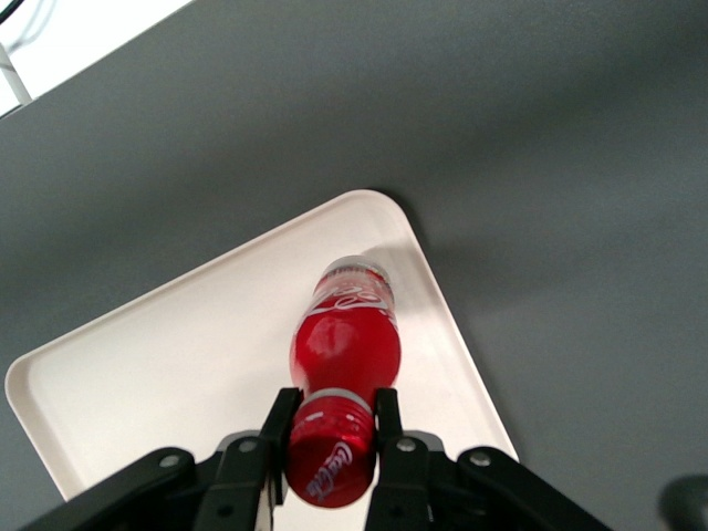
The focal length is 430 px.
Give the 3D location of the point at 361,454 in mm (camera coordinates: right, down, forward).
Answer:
(1, 51, 116)

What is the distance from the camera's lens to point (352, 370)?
0.155 m

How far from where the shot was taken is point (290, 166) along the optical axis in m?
0.310

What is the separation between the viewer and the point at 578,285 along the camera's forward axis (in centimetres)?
30.2

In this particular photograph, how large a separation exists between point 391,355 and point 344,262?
0.341 ft

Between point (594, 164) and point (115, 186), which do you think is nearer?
point (594, 164)

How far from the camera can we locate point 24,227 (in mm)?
339

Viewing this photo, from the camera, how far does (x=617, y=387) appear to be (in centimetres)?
30.9

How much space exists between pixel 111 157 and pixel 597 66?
35.4cm

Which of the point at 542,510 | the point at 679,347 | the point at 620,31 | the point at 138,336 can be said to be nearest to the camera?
the point at 542,510

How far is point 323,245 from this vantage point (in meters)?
0.315

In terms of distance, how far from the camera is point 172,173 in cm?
32.0

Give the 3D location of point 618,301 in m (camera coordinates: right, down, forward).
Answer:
(0.184, 0.025, 0.300)

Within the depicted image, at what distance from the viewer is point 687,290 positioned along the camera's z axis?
0.966ft

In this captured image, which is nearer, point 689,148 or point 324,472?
point 324,472

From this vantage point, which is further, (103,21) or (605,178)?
(103,21)

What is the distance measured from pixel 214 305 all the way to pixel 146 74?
179mm

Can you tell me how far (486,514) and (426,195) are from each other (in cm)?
23.5

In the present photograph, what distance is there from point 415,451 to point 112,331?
32.1 cm

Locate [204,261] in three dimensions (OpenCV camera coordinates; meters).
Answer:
(-0.119, -0.004, 0.328)

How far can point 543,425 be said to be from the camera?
0.319m

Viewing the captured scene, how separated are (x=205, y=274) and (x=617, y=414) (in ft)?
1.072

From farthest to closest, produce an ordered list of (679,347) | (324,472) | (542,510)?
(679,347) > (324,472) > (542,510)
